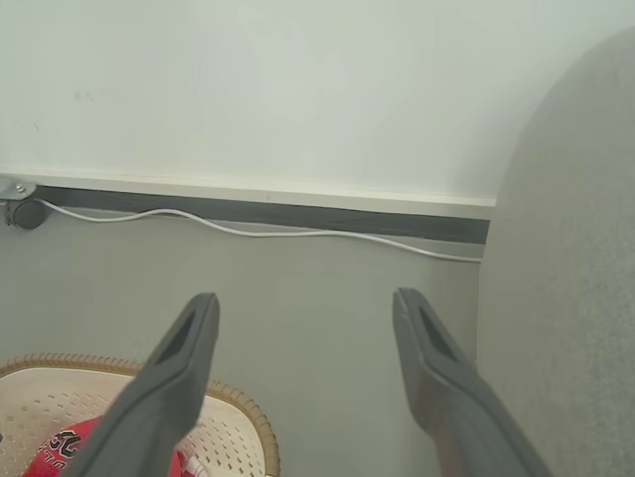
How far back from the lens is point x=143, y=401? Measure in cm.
7 cm.
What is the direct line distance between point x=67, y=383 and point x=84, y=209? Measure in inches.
20 in.
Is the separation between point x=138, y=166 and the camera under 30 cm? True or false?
False.
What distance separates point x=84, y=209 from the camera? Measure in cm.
81 cm.
